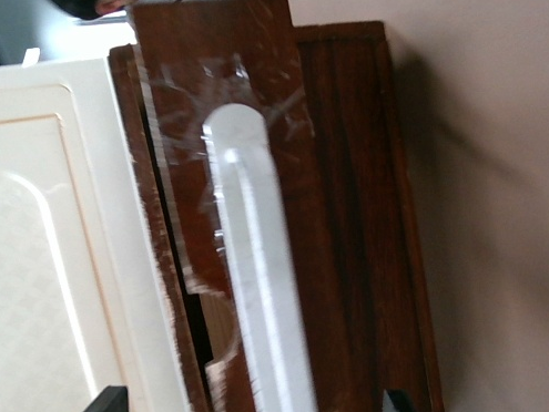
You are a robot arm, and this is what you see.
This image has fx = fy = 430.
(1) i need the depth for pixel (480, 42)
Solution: From the viewpoint of this photo, pixel (480, 42) is 25.3 centimeters away.
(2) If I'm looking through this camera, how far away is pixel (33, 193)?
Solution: The depth of pixel (33, 193) is 29.6 centimeters.
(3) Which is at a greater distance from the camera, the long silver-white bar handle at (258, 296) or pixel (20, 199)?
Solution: Of the long silver-white bar handle at (258, 296) and pixel (20, 199), the one sitting further away is pixel (20, 199).
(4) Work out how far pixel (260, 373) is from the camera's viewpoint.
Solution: The camera sees pixel (260, 373) at a depth of 22.9 centimeters.
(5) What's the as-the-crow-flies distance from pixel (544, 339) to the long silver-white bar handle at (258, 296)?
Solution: From pixel (544, 339) to the long silver-white bar handle at (258, 296) it is 17.3 centimeters.
